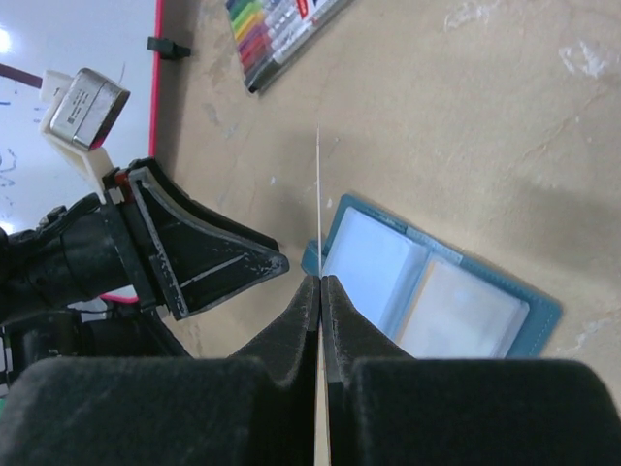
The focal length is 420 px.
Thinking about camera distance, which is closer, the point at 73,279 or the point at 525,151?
the point at 525,151

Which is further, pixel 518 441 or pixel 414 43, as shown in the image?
pixel 414 43

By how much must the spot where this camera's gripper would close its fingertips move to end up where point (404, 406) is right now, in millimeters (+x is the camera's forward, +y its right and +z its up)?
(-118, 3, 5)

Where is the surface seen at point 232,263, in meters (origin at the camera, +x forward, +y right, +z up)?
(0.287, -0.053, -0.021)

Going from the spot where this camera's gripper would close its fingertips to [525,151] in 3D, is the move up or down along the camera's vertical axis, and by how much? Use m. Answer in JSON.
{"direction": "up", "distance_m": 0.061}

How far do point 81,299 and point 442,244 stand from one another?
0.775ft

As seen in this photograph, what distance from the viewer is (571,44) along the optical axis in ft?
0.676

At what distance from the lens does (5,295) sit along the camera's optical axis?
0.259 metres

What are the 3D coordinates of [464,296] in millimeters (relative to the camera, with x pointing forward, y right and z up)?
(234, 87, -36)

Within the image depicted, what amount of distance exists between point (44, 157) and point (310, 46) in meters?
0.355

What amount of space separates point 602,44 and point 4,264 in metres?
0.340

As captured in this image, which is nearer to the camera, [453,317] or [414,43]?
[453,317]

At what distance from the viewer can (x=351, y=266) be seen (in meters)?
0.289

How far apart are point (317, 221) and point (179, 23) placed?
12.39 inches

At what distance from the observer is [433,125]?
0.261 m

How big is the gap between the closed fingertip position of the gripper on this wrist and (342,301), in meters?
0.035

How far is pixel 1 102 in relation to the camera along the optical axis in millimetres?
488

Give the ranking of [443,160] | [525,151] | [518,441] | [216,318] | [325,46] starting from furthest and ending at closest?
[216,318] → [325,46] → [443,160] → [525,151] → [518,441]

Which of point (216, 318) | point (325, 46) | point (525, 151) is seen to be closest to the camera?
point (525, 151)

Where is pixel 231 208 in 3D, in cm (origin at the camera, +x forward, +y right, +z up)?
(41.4, -7.7, 2.4)

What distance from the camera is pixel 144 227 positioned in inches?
10.35

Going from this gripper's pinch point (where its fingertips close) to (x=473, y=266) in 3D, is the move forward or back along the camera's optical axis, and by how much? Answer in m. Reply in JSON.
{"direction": "forward", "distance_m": 0.086}

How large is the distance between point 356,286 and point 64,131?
0.199 meters

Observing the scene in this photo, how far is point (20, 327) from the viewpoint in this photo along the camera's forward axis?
17.20 inches

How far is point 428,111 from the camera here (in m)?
0.263

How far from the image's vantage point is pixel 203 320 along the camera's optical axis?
454 mm

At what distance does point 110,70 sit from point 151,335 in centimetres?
30.6
